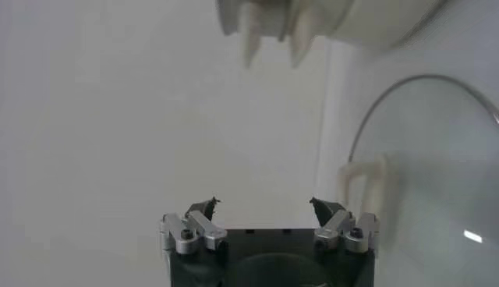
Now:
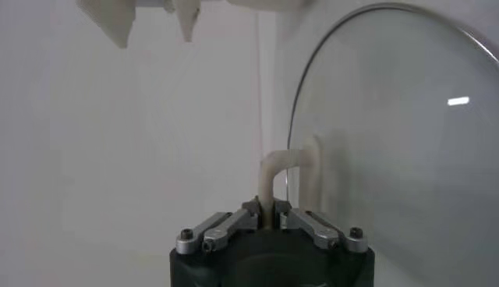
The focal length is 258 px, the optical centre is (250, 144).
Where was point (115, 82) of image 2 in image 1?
[205, 76]
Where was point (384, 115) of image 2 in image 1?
[440, 150]
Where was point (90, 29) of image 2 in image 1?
[191, 31]
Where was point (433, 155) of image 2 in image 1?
[470, 184]
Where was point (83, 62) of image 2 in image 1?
[182, 58]
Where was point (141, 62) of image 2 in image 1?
[228, 62]
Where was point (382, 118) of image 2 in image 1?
[438, 152]
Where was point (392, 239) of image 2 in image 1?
[432, 233]
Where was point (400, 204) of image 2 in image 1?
[441, 211]
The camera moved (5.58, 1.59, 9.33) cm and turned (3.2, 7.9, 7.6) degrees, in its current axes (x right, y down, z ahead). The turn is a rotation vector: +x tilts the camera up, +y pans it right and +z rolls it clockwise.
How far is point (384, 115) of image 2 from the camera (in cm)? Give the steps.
Match in image 1: (440, 150)
Lens distortion: small
Without the rotation = (440, 150) rotated by (-3.2, -7.9, -7.6) degrees = (390, 142)
Parallax in y = 142 - 115 = 27 px
Pixels from centre = 142 - 144 = -2 px
Depth = (focal length · move down - pixels from centre · move ahead) / parallax = (258 · 1.59 - (-2) · 9.33) / 27 = (410.22 - (-18.66)) / 27 = 428.88 / 27 = 15.9 cm
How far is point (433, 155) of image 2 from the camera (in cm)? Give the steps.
Match in image 1: (470, 184)
Lens distortion: small
Without the rotation = (470, 184) rotated by (-3.2, -7.9, -7.6) degrees = (420, 170)
Parallax in y = 170 - 155 = 15 px
Pixels from centre = 170 - 144 = 26 px
Depth = (focal length · move down - pixels from centre · move ahead) / parallax = (258 · 1.59 - 26 · 9.33) / 15 = (410.22 - 242.58) / 15 = 167.64 / 15 = 11.2 cm
